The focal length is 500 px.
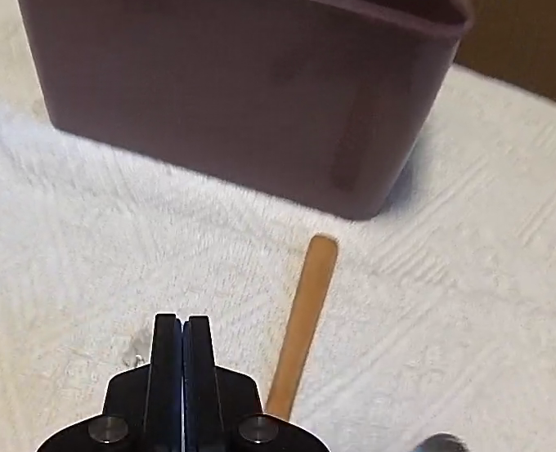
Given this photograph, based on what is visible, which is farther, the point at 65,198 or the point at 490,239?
the point at 490,239

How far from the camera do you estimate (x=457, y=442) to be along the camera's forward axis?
0.177 meters

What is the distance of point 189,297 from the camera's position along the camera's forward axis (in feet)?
0.650

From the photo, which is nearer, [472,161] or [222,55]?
[222,55]

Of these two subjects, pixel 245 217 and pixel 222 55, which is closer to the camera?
pixel 222 55

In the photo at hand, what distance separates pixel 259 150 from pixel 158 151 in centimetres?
5.2

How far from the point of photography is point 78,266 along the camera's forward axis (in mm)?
197

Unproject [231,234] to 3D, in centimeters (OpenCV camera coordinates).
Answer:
(-2.0, 0.4, 21.9)

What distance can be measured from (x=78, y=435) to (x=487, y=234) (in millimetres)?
221

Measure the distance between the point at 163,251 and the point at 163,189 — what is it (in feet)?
0.114

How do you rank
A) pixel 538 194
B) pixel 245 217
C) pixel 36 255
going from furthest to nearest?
pixel 538 194
pixel 245 217
pixel 36 255

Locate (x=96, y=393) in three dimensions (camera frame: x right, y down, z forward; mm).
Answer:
(-64, 62, 168)

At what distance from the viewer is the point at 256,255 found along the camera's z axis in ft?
0.703

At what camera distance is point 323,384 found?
18.5 cm

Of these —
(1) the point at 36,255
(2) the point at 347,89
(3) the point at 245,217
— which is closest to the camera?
(2) the point at 347,89

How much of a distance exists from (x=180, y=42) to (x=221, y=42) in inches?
0.68

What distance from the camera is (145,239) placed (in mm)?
210

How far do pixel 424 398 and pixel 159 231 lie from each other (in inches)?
5.19

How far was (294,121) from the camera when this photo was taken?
0.195 meters

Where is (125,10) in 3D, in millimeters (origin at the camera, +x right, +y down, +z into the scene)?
(-55, -82, 171)

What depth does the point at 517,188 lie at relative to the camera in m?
0.264

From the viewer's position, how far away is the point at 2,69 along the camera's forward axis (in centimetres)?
26.3

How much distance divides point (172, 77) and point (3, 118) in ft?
0.379
